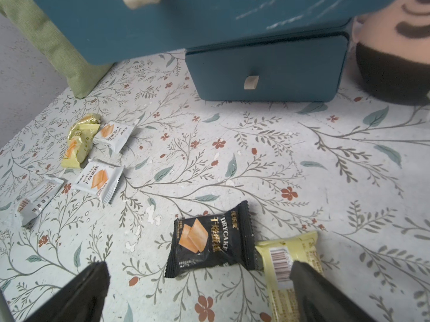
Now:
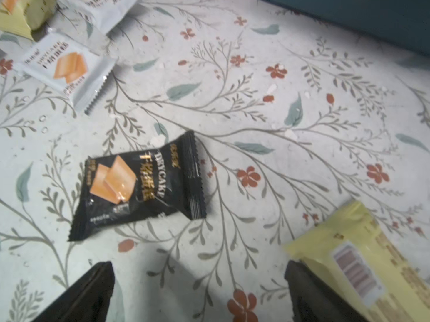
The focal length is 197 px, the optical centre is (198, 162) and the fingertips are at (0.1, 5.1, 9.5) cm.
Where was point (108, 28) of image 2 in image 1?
[119, 149]
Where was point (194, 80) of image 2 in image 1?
[169, 164]
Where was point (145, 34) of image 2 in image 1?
[140, 145]
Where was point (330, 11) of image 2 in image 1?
[245, 96]
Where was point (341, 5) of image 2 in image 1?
[249, 92]
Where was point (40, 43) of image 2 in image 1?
[84, 169]
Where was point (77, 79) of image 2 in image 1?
[103, 185]
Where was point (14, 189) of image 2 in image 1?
[72, 260]
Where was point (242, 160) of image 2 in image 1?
[200, 208]
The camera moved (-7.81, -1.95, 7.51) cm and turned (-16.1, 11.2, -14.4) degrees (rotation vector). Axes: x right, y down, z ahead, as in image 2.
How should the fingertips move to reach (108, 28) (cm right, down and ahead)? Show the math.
In image 1: (119, 149)
Lens distortion: small
Corrected for the turn = (119, 149) rotated by (16.1, -11.2, 14.4) degrees = (76, 57)
Shift in x = 76 − 108 = -32 px
Pixels from centre = 76 − 198 = -122 px
Depth = (focal length × move right − pixels from centre × move ahead) ÷ shift = (197 × (-7.81) − (-122) × 7.51) ÷ (-32) = (-1538.57 − (-916.22)) ÷ (-32) = -622.35 ÷ (-32) = 19.4 cm
Right of the camera ≈ -9.0 cm
Down from the camera ≈ -12.3 cm
From the fingertips = (right, down, depth) − fingertips = (-9.0, -12.3, 19.4) − (0.1, 5.1, 9.5) = (-9.1, -17.4, 9.9) cm
Between the fingers? no
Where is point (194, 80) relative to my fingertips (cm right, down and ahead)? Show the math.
In image 1: (169, 164)
Lens distortion: small
Corrected for the turn = (169, 164) rotated by (16.1, -11.2, 14.4) degrees = (134, 93)
Shift in x = 134 − 194 = -60 px
Pixels from centre = 134 − 198 = -64 px
Depth = (focal length × move right − pixels from centre × move ahead) ÷ shift = (197 × (-7.81) − (-64) × 7.51) ÷ (-60) = (-1538.57 − (-480.64)) ÷ (-60) = -1057.93 ÷ (-60) = 17.6 cm
Right of the camera ≈ -0.4 cm
Down from the camera ≈ -6.9 cm
From the fingertips = (right, down, depth) − fingertips = (-0.4, -6.9, 17.6) − (0.1, 5.1, 9.5) = (-0.5, -12.0, 8.1) cm
Between the fingers? no
